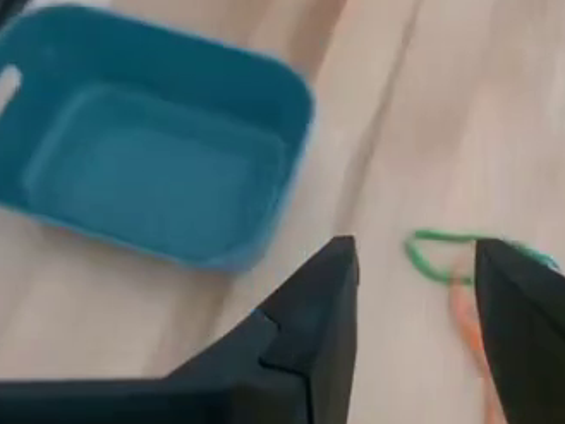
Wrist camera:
What is the remaining forward travel for the fingers to reach the blue basket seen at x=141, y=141?
Options: 0.194 metres | 0.330 metres
=> 0.194 metres
is the gripper right of the blue basket
Options: No | Yes
=> Yes
